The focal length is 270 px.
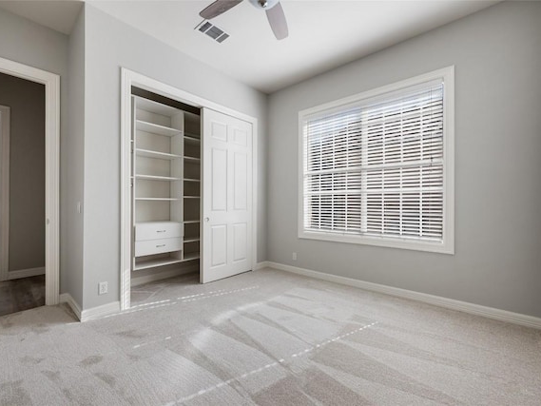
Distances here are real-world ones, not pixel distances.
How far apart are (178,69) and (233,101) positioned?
0.95 meters

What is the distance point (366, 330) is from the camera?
2328 mm

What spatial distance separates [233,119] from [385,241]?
9.18 feet

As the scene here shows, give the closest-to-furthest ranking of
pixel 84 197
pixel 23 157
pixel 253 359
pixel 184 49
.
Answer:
pixel 253 359
pixel 84 197
pixel 184 49
pixel 23 157

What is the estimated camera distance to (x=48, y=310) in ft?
9.24

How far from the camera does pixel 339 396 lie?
153 cm

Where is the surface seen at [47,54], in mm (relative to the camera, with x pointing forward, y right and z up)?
(2959, -2409, 1604)

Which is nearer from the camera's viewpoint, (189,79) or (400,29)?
(400,29)

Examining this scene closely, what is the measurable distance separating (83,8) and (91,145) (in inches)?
52.6

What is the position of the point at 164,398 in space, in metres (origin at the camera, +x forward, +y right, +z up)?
(1.52, -0.60, -1.10)

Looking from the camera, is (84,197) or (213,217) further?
(213,217)

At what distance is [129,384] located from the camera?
65.0 inches

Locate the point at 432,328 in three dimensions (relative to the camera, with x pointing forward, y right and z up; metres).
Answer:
(2.35, 1.44, -1.11)

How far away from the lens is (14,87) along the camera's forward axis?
4.02 m

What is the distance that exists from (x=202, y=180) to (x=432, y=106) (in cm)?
295

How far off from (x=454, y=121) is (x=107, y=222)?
373 centimetres

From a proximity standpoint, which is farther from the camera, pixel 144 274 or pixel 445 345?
pixel 144 274

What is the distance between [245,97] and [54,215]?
3022 mm

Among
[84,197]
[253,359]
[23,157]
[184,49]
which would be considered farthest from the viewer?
[23,157]

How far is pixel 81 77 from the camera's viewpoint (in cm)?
270

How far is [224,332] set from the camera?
2317 mm

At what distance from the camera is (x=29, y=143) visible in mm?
4210

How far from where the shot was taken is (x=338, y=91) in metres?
3.77
